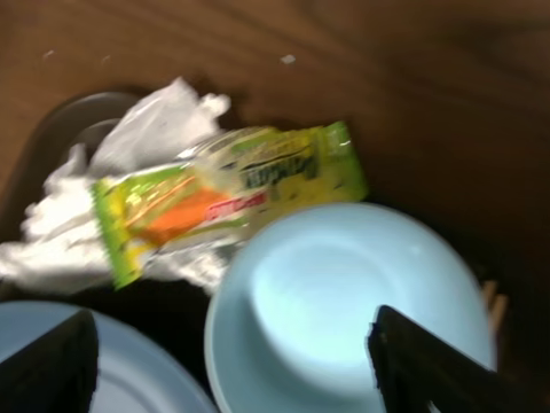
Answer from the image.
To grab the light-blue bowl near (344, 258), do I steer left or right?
right
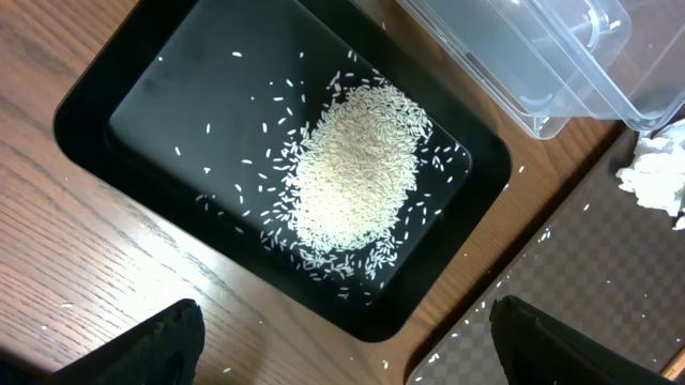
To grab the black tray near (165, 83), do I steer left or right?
left
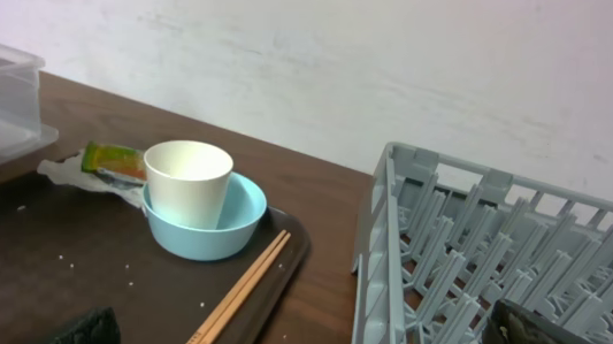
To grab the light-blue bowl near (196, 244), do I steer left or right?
left
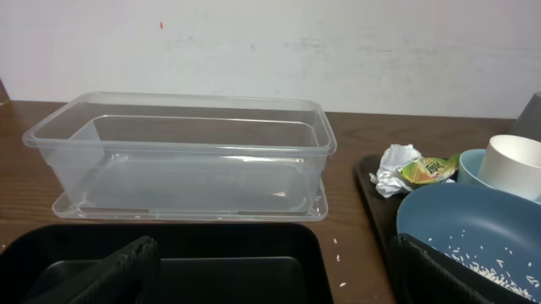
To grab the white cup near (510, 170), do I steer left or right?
right
